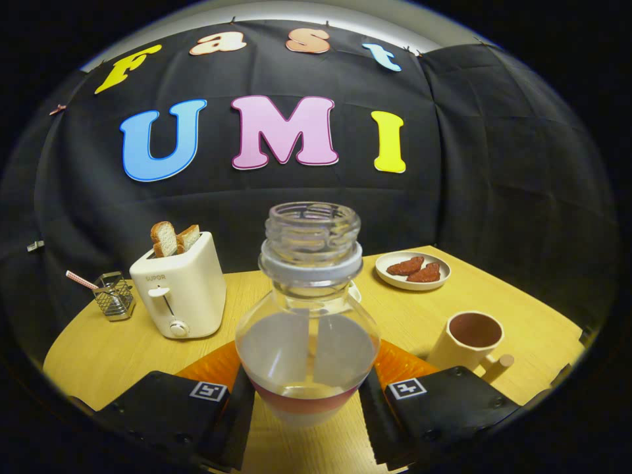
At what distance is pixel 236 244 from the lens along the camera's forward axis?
0.64 metres

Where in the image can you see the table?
[100, 355]

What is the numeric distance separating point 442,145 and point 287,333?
1.21 m

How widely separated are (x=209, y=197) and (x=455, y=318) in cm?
65.9

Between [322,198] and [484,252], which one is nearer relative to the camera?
[322,198]

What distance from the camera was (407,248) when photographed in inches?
36.09

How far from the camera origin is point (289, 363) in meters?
0.07

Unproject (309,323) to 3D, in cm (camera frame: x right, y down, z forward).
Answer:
(-0.2, 4.0, 8.0)

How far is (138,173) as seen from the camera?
46.9cm

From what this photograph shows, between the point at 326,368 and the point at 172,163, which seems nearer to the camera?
the point at 326,368

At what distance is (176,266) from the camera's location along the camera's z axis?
248mm

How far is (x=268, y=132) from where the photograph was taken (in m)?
0.59

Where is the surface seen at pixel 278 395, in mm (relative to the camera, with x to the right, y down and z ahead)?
(-17, 87, 75)

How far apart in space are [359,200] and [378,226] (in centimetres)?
14.4

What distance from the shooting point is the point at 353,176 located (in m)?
0.73

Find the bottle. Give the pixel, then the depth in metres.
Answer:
(309, 316), 0.081 metres

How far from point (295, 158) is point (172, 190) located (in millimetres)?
399

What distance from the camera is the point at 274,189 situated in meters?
0.65

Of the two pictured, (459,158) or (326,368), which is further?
(459,158)
